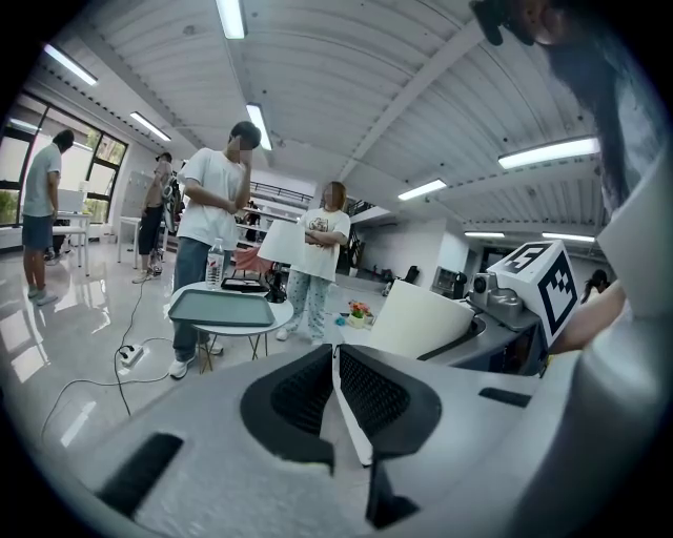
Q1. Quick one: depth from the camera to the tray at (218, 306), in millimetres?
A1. ~478 millimetres

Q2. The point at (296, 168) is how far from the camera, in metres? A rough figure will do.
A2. ~3.64 metres

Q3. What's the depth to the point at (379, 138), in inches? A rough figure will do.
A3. ~81 inches

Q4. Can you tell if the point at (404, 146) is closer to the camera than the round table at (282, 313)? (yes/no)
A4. no

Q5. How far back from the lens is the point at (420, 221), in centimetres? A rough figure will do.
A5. ~478 centimetres

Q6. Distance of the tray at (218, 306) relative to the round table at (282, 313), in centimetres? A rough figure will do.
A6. ~24 centimetres

